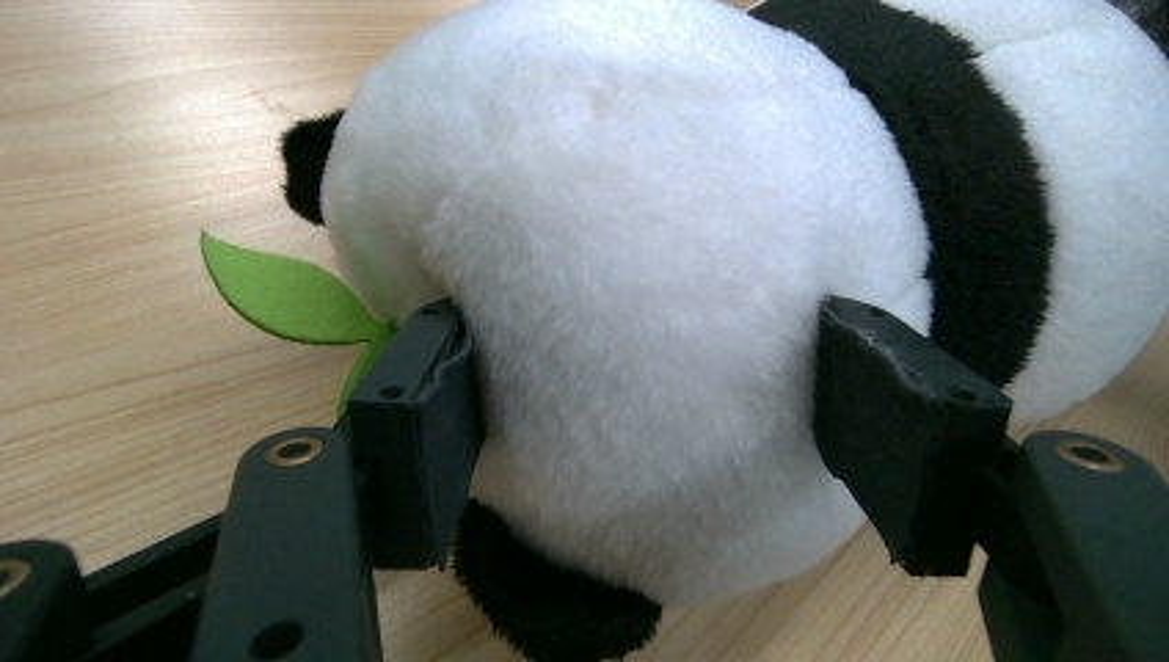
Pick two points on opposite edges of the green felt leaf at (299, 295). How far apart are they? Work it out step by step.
True span ≈ 2.5 cm
Endpoints: (265, 329), (325, 271)
Span in pixels = √((325 − 265)² + (329 − 271)²) = 83 px
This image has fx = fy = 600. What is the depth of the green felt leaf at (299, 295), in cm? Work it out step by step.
Depth = focal length × true span ÷ span in pixels = 600 × 2.5 ÷ 83 = 18.1 cm
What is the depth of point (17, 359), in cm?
14.4
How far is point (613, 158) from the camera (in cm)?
9.8
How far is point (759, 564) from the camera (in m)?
0.096
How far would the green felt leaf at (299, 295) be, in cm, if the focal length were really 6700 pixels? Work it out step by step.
Depth = focal length × true span ÷ span in pixels = 6700 × 2.5 ÷ 83 = 201.8 cm
